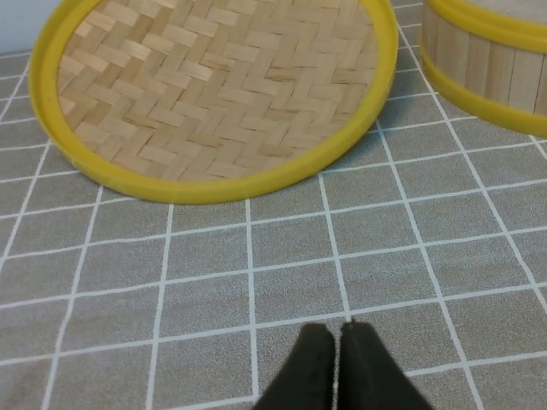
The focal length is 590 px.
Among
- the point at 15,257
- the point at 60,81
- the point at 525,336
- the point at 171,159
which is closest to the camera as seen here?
the point at 525,336

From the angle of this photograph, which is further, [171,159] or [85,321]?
[171,159]

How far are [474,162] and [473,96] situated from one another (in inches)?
2.31

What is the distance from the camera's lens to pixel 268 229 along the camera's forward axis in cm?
34.8

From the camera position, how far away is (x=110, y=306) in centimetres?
31.8

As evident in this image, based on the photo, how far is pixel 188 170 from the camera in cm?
39.0

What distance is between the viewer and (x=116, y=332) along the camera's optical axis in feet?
0.999

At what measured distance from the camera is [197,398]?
269 mm

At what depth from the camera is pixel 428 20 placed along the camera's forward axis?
42.9 cm

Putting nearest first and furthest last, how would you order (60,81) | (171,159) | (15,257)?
1. (15,257)
2. (171,159)
3. (60,81)

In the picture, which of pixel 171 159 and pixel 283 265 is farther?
pixel 171 159

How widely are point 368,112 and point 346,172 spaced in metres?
0.045

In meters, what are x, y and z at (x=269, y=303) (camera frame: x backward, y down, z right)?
(-0.305, 0.051, -0.002)

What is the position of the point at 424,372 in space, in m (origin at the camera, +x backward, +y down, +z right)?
(-0.263, 0.076, 0.068)

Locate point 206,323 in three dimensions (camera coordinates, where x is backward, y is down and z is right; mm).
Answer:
(-301, 60, -34)

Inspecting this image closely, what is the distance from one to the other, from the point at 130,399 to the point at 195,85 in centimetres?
24.7

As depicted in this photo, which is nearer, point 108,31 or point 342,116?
point 342,116

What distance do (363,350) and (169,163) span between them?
1.023 ft

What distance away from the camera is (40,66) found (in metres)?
0.435

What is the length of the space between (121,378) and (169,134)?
18.6 cm

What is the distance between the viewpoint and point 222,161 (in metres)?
0.393

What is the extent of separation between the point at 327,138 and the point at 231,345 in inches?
6.23

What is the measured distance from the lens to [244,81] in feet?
1.462
